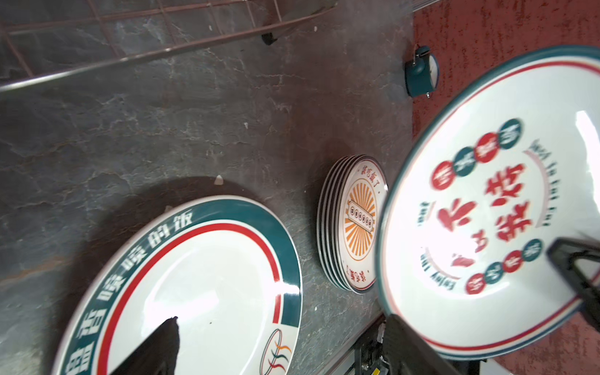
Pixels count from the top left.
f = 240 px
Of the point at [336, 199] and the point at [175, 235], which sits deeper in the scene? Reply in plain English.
The point at [336, 199] is deeper.

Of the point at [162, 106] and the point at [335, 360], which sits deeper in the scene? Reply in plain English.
The point at [335, 360] is deeper.

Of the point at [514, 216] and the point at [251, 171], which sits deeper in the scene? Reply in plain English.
The point at [251, 171] is deeper.

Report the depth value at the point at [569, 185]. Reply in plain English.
The camera is 18.5 cm from the point at [569, 185].

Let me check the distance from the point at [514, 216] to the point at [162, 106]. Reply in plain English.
I get 26.6 cm.

